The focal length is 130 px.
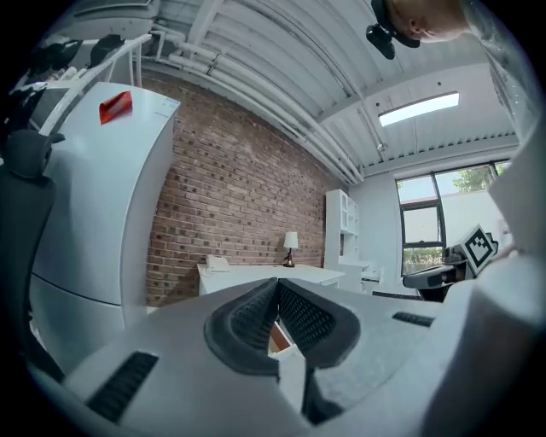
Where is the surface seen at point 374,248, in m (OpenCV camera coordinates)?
(2.085, 0.677, 2.231)

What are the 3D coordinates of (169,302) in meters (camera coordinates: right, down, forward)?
(-0.791, 0.652, 0.699)

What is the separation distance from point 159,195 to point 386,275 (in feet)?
11.592

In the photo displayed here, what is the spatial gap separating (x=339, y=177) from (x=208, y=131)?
2705 mm

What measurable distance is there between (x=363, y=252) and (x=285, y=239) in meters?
2.116

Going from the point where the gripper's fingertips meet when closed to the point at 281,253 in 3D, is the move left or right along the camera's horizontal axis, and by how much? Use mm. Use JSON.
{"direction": "right", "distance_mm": 79}

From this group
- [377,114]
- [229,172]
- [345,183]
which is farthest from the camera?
[345,183]

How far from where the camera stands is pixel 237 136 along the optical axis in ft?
3.938

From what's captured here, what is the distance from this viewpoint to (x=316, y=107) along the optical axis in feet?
4.850

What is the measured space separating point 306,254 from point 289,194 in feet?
2.797

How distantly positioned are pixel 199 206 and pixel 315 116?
79.96 inches

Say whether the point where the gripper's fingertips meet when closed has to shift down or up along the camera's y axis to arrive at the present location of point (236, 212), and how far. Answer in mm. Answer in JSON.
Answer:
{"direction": "up", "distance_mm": 84}

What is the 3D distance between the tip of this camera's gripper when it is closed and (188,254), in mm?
1026

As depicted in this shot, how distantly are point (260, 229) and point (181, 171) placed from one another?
2.899ft

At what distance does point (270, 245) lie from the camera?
134.1cm

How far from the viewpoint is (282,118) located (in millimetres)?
1381

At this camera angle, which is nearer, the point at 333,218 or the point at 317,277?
the point at 317,277

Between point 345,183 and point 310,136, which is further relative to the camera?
point 345,183

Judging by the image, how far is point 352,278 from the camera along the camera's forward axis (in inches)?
56.95

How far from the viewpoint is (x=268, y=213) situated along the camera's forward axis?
1361 millimetres

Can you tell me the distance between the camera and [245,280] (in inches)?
28.34

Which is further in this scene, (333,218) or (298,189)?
(333,218)

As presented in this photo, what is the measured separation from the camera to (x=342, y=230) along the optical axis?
5.954 feet

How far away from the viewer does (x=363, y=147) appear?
2036 mm

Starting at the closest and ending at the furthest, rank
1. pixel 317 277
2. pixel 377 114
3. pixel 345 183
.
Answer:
1. pixel 317 277
2. pixel 377 114
3. pixel 345 183

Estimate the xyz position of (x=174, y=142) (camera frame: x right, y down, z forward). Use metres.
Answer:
(-0.829, -0.617, 0.822)

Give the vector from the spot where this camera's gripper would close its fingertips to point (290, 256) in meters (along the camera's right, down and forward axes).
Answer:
(0.166, 0.381, 1.236)
